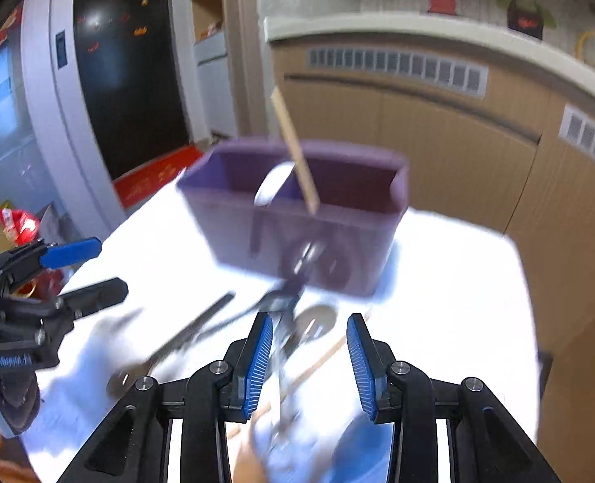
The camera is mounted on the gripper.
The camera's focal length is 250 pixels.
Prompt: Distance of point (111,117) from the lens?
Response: It's 155.0 cm away.

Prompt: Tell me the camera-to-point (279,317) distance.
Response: Approximately 22.4 cm.

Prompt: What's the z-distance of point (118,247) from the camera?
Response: Roughly 32.3 cm.

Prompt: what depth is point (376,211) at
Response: Roughly 23.5 cm from the viewpoint.

